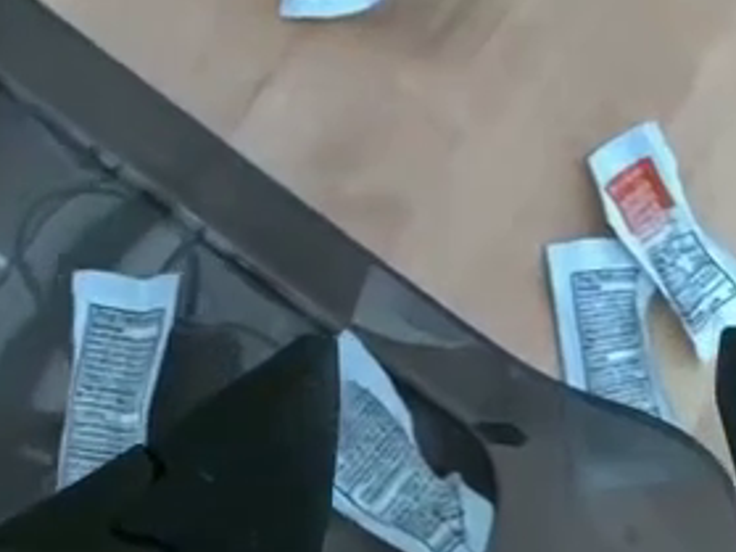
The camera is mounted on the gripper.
In camera coordinates, point (11,233) has a depth of 19 cm.
The camera is separated from point (644,80) by 23 cm.
The distance from the camera to point (410,51) is 21 cm.
